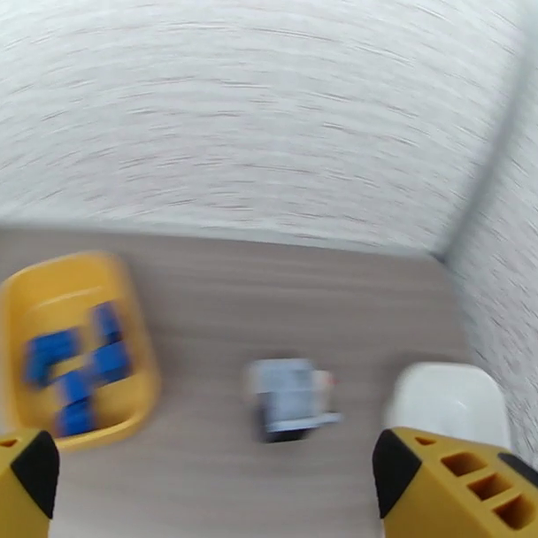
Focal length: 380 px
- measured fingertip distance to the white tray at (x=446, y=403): 0.437m
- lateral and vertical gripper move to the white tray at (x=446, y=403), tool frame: 0.292m right, 0.245m down
